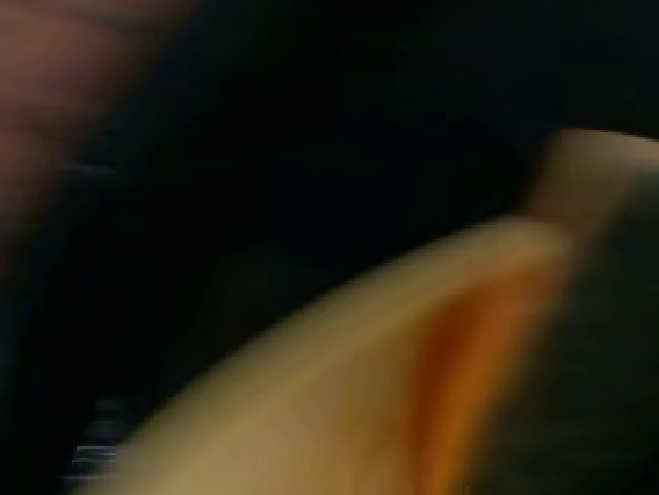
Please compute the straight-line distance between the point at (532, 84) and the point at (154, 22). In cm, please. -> 4.4 cm.
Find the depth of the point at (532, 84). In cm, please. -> 9.0 cm.
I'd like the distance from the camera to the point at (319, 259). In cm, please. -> 9.3 cm.
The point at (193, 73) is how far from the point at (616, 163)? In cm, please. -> 5.1 cm.
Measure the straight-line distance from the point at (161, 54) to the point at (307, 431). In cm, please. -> 4.7 cm.
